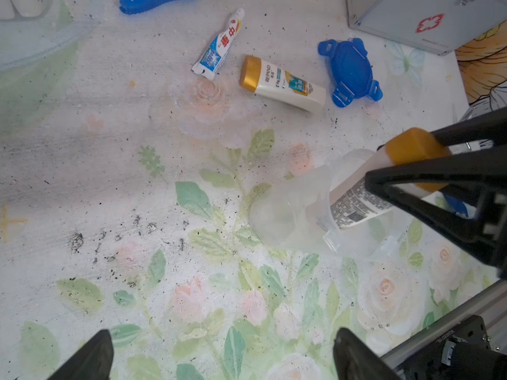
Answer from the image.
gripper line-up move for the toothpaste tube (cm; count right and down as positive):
[-2.5, -8.9]
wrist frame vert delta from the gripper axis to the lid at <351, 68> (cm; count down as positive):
-9.0
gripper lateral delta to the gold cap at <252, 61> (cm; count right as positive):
3.3
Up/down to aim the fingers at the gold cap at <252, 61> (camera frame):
up
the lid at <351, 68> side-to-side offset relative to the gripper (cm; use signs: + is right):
19.7
